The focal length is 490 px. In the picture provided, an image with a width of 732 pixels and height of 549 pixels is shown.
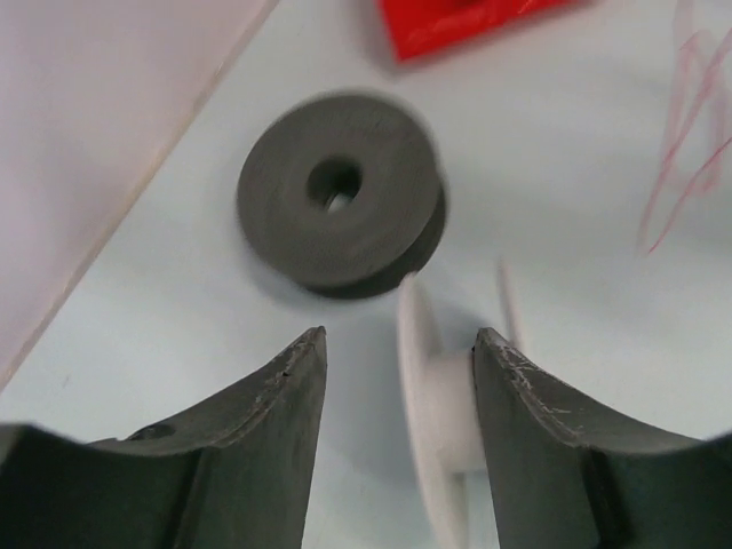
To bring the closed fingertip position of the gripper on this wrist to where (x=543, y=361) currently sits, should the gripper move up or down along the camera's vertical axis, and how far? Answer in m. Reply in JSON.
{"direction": "down", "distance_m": 0.058}

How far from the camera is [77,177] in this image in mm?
567

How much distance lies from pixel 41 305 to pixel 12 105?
229 millimetres

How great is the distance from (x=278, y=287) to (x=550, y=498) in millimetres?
465

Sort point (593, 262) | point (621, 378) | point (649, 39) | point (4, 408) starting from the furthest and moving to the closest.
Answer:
point (4, 408) > point (649, 39) > point (593, 262) > point (621, 378)

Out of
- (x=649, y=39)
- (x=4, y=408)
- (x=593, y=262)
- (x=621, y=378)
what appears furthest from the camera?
(x=4, y=408)

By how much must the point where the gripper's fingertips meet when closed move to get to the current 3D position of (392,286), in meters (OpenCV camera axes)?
(0.016, -0.007, 0.335)

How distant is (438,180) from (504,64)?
0.193 meters

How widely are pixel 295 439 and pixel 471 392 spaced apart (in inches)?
8.56

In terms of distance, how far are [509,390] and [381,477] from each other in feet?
1.216

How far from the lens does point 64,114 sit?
52.6cm

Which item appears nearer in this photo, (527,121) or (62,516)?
(62,516)

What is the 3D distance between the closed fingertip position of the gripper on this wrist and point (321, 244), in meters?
0.306

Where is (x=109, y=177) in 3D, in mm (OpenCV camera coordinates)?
(-298, -113, 596)

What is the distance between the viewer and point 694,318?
1.307 ft

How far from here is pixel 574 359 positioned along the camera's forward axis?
41.7cm

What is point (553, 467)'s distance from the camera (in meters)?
0.072

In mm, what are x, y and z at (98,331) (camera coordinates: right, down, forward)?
(-296, 63, 572)

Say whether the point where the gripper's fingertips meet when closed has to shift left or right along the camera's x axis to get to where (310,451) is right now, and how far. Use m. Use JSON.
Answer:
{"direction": "left", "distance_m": 0.024}

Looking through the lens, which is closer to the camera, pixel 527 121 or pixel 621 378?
pixel 621 378

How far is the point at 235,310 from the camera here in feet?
1.736

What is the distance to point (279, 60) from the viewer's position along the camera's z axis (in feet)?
2.025

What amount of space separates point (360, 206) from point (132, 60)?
32.4 cm

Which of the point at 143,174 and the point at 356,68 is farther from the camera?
the point at 143,174

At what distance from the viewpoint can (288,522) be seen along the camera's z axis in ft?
0.347

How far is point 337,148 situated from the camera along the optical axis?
0.472 metres

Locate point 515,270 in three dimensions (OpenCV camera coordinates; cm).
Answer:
(14.1, -0.4, 45.6)
